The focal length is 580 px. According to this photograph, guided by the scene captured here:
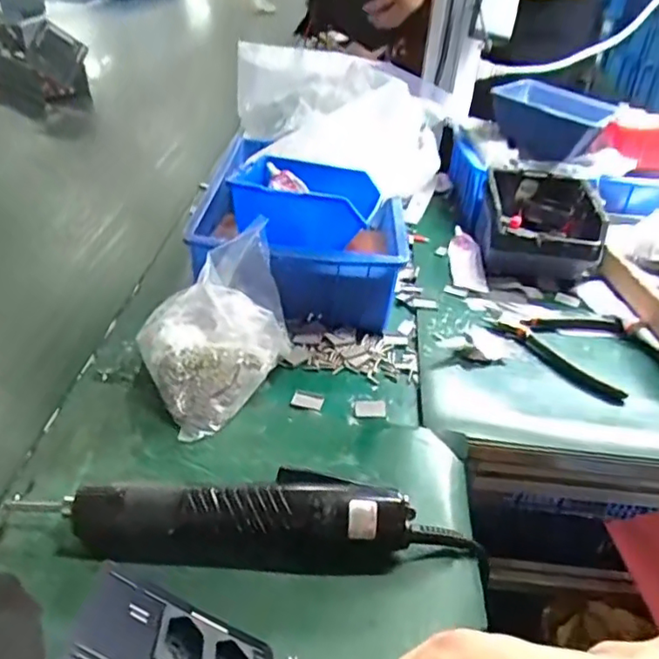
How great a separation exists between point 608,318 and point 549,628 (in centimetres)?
67.0

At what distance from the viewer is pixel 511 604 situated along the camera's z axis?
101.6 centimetres

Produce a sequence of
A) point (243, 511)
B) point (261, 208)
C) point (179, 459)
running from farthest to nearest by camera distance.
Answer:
point (261, 208) → point (179, 459) → point (243, 511)

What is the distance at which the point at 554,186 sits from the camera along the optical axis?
0.702 meters

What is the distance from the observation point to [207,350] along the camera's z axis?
432mm

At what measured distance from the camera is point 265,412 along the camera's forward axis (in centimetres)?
45.7

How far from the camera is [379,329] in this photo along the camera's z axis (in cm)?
55.9

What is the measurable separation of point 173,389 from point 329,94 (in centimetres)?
41.4

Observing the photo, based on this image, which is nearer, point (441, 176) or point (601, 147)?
point (601, 147)

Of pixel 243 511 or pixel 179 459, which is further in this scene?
pixel 179 459

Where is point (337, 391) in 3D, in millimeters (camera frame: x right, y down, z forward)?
(7, 52, 486)

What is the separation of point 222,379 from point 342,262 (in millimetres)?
147

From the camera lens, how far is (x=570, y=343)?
0.562 m

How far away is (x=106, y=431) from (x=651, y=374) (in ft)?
1.518

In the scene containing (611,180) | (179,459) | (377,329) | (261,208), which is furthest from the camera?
(611,180)

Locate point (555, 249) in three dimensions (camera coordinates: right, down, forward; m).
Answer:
(0.238, -0.084, 0.616)

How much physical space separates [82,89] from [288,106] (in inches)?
19.59

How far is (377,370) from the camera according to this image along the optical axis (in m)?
0.510

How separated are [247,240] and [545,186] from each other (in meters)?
0.403

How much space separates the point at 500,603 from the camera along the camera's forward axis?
1.021 m

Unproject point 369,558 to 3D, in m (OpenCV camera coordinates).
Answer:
(0.024, 0.137, 0.351)

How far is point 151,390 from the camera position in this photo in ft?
1.489

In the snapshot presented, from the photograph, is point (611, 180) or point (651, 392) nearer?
point (651, 392)
